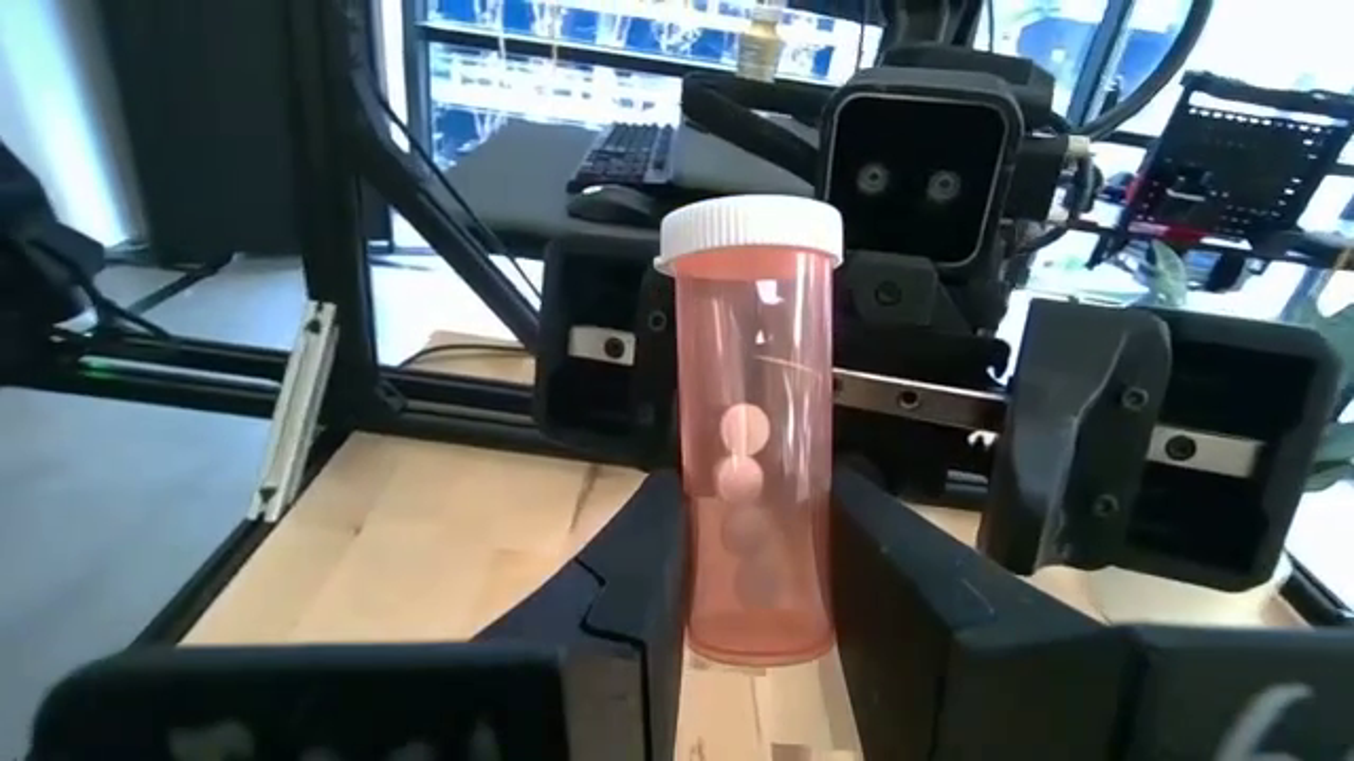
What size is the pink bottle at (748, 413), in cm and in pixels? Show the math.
Real size ≈ 6.3 cm
Endpoints: (748, 197), (748, 664)
Apparent size = 664 - 197 = 467 px
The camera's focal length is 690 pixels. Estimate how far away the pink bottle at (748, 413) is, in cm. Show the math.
Distance = focal length · real size / apparent size = 690 · 6.3 / 467 = 9.3 cm
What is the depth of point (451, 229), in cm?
47.9
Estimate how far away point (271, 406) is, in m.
0.521
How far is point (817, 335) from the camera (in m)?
0.097
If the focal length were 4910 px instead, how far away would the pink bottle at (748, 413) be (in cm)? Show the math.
Distance = focal length · real size / apparent size = 4910 · 6.3 / 467 = 66.2 cm
